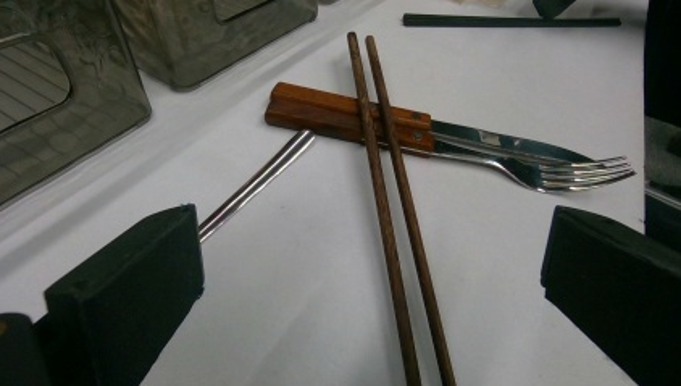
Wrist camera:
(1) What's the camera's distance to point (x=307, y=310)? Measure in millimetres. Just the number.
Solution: 136
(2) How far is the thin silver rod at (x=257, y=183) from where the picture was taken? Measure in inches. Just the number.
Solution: 6.9
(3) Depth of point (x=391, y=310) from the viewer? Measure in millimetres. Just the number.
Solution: 140
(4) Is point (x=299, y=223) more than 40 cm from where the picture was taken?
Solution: No.
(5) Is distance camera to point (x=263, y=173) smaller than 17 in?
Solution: Yes.
